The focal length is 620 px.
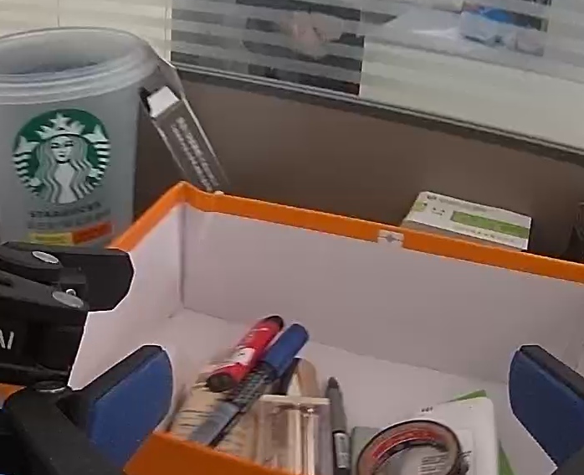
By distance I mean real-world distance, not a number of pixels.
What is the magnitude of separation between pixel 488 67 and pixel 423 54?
0.168ft

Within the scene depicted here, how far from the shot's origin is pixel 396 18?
45.5 cm

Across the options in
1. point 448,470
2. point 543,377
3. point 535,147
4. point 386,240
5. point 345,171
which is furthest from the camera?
point 345,171

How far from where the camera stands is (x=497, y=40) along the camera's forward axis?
43.2 centimetres

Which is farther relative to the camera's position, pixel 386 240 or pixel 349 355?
pixel 349 355

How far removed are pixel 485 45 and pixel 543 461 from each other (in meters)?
0.30

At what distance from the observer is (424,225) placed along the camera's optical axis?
0.46m

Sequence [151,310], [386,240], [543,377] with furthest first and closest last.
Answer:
[151,310] > [386,240] > [543,377]

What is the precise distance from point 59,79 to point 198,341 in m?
0.20

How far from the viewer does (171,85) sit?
1.427 ft

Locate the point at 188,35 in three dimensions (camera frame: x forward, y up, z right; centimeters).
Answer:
(53.3, 17.9, -9.4)

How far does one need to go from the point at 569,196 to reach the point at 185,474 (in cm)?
36.1

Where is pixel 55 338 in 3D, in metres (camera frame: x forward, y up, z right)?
(0.127, -0.022, -0.051)

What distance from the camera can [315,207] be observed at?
0.55 meters

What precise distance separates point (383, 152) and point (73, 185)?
24.4 centimetres

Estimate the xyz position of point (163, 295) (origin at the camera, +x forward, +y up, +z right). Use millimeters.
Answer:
(425, -40, -89)

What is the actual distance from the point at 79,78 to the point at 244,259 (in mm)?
162

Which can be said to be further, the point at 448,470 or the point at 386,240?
the point at 386,240

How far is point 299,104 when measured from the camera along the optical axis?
510 millimetres

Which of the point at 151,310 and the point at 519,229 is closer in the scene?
the point at 151,310

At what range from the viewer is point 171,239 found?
0.41 metres

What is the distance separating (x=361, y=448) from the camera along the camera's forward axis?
32.0cm

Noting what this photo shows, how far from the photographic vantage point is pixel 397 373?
413 millimetres
